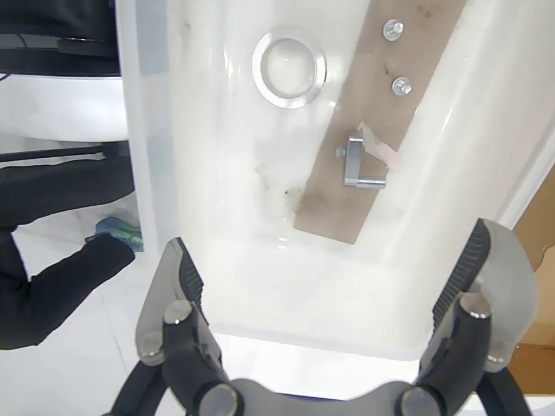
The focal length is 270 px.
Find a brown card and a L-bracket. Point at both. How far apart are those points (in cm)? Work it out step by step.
Brown card: pixel (335, 201), depth ≈ 24.4 cm
L-bracket: pixel (356, 168), depth ≈ 20.8 cm
Gap in the image plane ≈ 2.6 cm
Depth gap = 24.4 − 20.8 = 3.6 cm
Distance = √(gap in the image plane² + depth gap²) = √(2.6² + 3.6²) = 4.4 cm
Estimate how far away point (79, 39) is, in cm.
49.9
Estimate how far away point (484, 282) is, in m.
0.084
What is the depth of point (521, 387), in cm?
29.7
